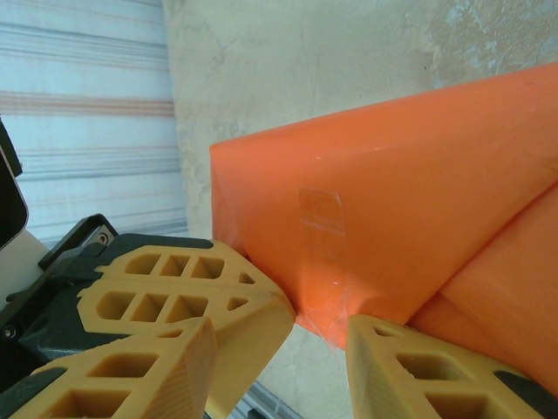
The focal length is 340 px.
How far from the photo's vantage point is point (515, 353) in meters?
0.062

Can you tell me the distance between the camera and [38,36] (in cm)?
53.6

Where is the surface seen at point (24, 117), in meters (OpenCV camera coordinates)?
(-0.391, -0.139, 0.527)

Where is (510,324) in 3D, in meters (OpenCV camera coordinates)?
(0.042, 0.021, 0.061)

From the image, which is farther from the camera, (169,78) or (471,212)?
(169,78)

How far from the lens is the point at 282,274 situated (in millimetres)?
116

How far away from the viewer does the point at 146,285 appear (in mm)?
110

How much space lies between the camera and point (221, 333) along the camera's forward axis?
9.5 centimetres

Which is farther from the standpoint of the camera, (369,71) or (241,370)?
(369,71)

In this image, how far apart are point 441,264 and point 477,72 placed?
18.1cm

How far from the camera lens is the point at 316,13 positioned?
0.301m

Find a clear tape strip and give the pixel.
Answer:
(322,230)

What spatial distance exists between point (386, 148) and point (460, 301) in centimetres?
3.5

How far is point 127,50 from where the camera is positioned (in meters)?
0.609

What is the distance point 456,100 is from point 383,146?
0.056 feet

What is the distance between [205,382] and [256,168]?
69 mm

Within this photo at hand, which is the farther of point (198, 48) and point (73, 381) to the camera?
point (198, 48)

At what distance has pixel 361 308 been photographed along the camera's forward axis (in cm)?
9.1
